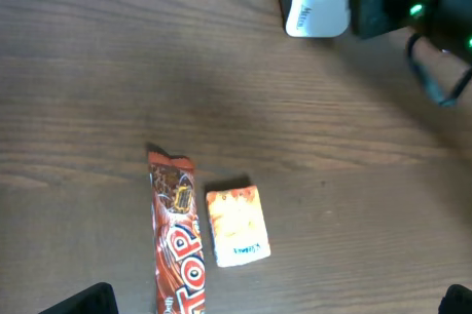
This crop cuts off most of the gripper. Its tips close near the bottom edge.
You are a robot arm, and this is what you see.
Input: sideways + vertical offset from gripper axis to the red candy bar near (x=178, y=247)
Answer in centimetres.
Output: Go 9 cm to the left and 12 cm down.
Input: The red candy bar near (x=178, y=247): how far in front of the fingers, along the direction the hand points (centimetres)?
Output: The red candy bar near (x=178, y=247): 19 cm.
